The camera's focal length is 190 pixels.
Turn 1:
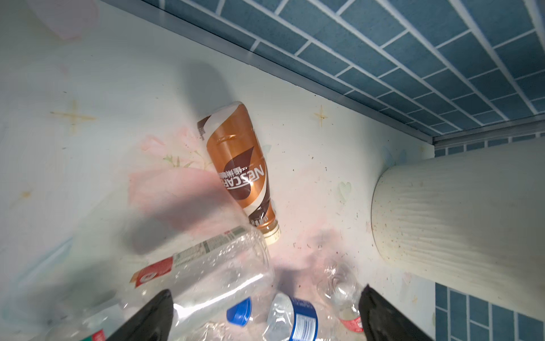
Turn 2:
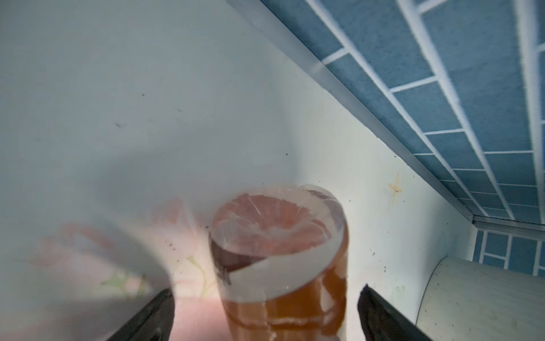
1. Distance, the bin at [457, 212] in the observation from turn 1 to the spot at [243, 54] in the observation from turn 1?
387 mm
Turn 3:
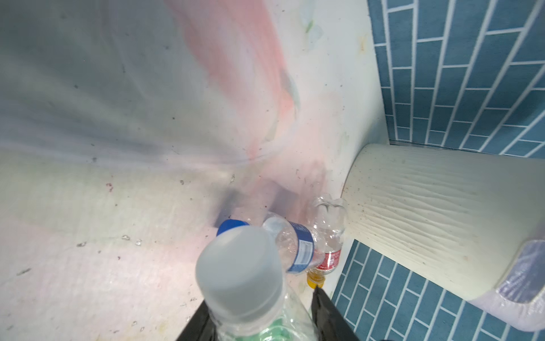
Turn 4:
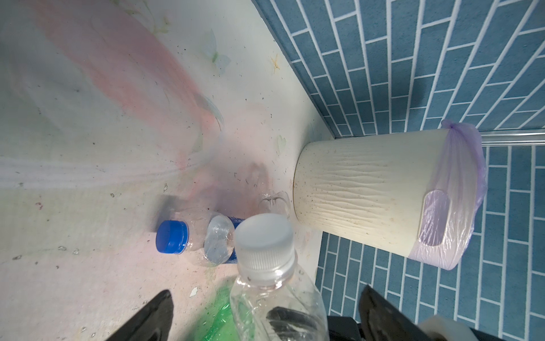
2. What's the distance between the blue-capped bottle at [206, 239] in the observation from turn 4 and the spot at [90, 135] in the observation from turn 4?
135 mm
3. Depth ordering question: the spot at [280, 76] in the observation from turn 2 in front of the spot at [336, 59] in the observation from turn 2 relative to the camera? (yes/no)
yes
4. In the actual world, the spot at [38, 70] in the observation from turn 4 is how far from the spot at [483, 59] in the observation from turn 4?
605 mm
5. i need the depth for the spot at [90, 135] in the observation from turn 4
155 mm
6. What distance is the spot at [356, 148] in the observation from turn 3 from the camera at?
408 mm
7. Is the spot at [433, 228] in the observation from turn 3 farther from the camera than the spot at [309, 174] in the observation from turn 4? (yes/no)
no
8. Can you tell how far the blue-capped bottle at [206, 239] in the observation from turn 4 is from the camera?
215 mm
